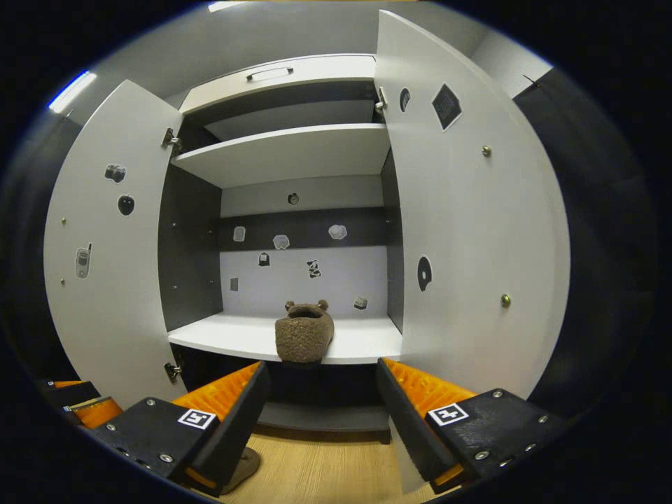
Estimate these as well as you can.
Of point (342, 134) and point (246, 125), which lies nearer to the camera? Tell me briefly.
In the depth comparison of point (342, 134) and point (246, 125), the closer one is point (342, 134).
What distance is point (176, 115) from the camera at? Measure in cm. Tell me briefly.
Measured from the camera, point (176, 115) is 32.5 cm away.
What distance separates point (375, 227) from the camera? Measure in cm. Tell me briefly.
From where the picture was taken, point (375, 227) is about 65.4 cm away.
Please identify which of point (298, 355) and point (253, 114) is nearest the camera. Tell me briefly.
Between point (298, 355) and point (253, 114), the one that comes first in depth is point (298, 355).
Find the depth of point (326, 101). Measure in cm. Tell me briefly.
From the viewpoint of this photo, point (326, 101) is 42.3 cm away.
